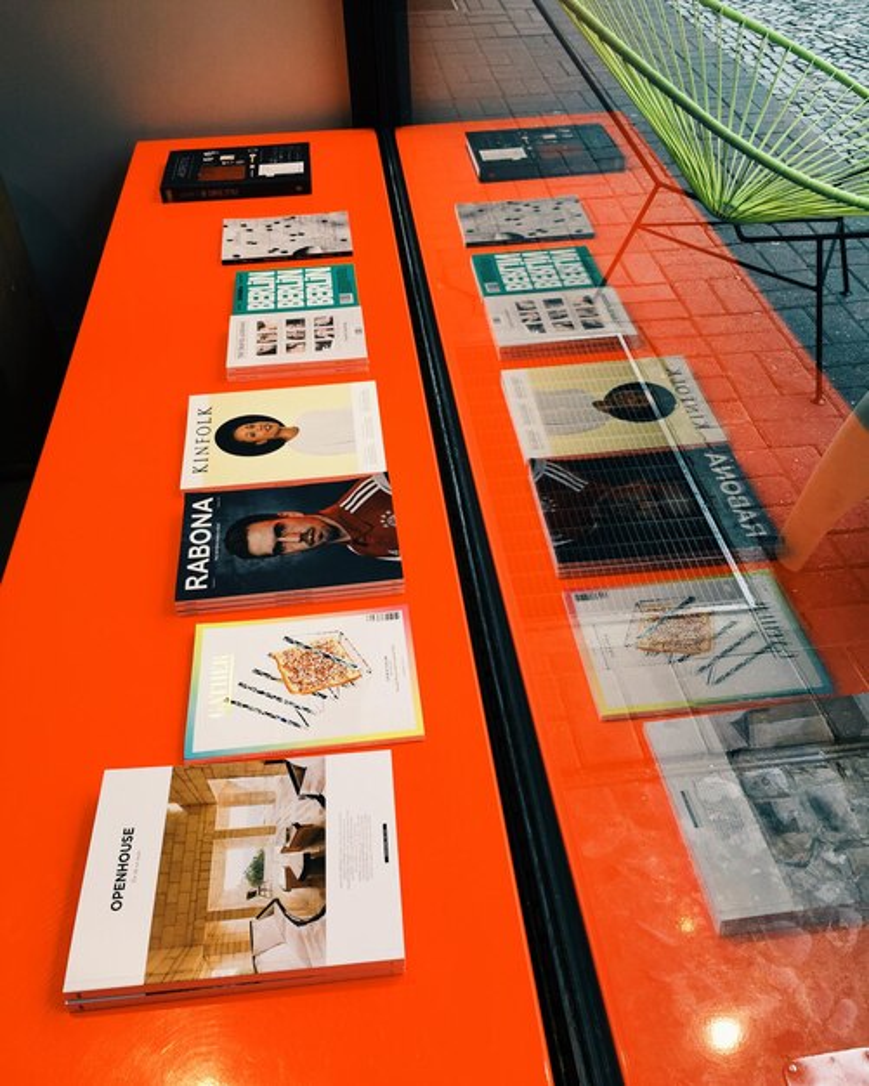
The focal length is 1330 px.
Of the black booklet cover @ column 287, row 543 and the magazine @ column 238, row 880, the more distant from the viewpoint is the black booklet cover.
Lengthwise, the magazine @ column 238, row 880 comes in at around 1 ft.
